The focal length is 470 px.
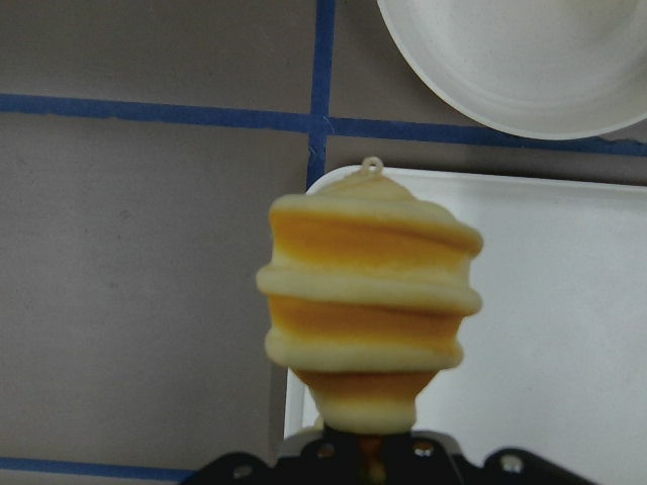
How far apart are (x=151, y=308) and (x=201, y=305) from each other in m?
0.032

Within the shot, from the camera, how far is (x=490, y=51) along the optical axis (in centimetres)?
25.1

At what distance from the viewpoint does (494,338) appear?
294 millimetres

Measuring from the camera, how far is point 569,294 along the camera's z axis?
11.28 inches

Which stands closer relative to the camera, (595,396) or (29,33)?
(29,33)

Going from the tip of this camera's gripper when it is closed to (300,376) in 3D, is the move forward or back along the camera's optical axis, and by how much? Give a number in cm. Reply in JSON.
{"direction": "back", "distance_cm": 3.7}

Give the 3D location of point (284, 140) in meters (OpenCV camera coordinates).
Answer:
(-0.023, -0.058, 0.268)

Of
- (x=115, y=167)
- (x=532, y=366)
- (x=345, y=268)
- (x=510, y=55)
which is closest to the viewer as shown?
(x=345, y=268)

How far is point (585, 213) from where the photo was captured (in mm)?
275

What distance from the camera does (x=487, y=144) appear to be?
26.7 cm

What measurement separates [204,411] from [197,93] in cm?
20.1

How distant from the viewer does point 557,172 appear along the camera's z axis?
10.67 inches

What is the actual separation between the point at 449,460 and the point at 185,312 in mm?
217

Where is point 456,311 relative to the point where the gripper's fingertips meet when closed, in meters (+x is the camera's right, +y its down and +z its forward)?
(0.022, -0.040, -0.038)

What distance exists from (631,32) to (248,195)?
0.225m

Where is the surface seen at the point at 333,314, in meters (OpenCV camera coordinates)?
(0.002, 0.018, 0.117)

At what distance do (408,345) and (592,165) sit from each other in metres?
0.213

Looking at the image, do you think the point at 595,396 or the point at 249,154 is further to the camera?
the point at 595,396

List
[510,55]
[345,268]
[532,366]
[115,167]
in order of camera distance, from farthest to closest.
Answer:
[532,366]
[115,167]
[510,55]
[345,268]

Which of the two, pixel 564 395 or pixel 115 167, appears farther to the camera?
pixel 564 395

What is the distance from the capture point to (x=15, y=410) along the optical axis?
31.1 cm

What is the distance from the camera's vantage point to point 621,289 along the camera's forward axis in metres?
0.285

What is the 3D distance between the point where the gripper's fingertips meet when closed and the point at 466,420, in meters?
0.178

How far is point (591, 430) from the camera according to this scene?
0.307 meters

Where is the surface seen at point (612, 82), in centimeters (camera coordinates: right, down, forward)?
(15.3, -8.6, 25.0)

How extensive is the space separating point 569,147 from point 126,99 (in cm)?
25.1

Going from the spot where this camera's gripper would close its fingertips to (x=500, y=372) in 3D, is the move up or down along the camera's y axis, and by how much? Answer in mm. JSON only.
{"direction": "down", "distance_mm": 25}
